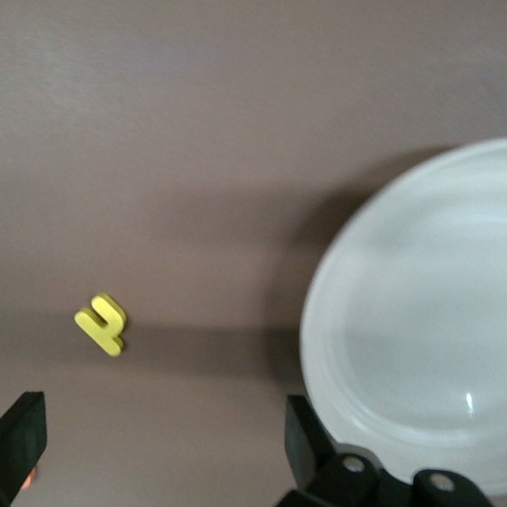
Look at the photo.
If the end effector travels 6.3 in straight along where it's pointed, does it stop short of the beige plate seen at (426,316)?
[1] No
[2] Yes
1
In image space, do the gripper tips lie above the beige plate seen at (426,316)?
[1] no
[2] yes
1
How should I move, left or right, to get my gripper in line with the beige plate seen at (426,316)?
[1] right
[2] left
1
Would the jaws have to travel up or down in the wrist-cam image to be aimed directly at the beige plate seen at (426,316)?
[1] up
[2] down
1
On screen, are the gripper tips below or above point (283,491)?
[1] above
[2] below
1
